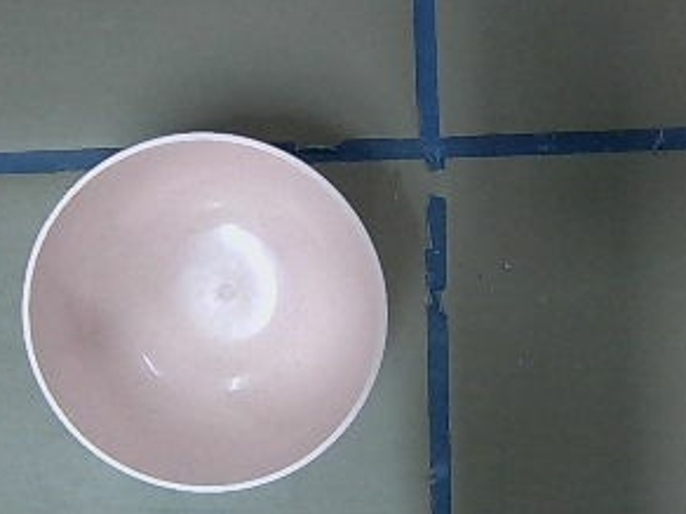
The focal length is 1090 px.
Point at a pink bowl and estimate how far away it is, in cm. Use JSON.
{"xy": [207, 292], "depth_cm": 50.3}
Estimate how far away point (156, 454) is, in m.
0.472
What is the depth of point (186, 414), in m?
0.497
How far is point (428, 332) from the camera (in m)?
0.513
